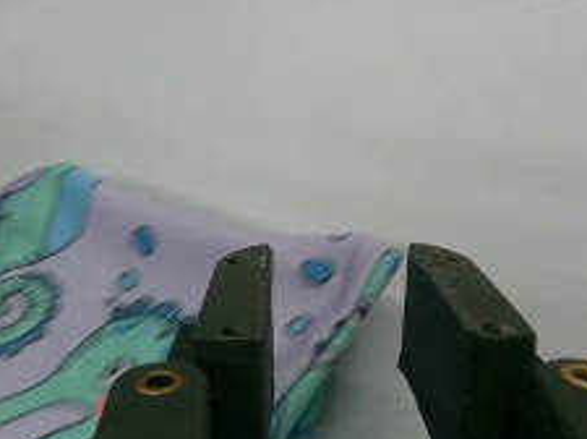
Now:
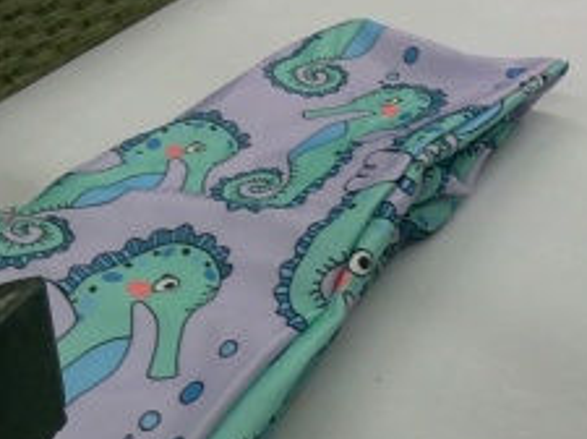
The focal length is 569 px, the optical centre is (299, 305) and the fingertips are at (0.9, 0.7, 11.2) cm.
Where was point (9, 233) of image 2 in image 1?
out of view
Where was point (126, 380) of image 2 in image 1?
out of view
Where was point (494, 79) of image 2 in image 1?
[287, 304]
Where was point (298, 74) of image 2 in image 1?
out of view
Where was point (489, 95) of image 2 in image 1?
[279, 368]
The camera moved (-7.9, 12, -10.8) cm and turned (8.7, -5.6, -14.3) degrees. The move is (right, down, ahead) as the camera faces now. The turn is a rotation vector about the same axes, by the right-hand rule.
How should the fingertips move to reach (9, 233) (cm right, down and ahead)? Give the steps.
In image 1: out of view, so can't triangulate
Depth ≈ 20.9 cm
Right of the camera = (x − centre x) × depth ÷ focal length = (9 − 299) × 20.9 ÷ 569 = -10.7 cm
Down from the camera = (y − centre y) × depth ÷ focal length = (233 − 305) × 20.9 ÷ 569 = -2.6 cm
From the fingertips = (right, down, depth) − fingertips = (-10.7, -2.6, 20.9) − (0.9, 0.7, 11.2) = (-11.6, -3.3, 9.7) cm
Between the fingers? no
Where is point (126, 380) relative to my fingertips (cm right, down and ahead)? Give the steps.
In image 1: out of view, so can't triangulate
Depth ≈ 17.4 cm
Right of the camera = (x − centre x) × depth ÷ focal length = (126 − 299) × 17.4 ÷ 569 = -5.3 cm
Down from the camera = (y − centre y) × depth ÷ focal length = (380 − 305) × 17.4 ÷ 569 = 2.3 cm
From the fingertips = (right, down, depth) − fingertips = (-5.3, 2.3, 17.4) − (0.9, 0.7, 11.2) = (-6.2, 1.6, 6.2) cm
Between the fingers? no
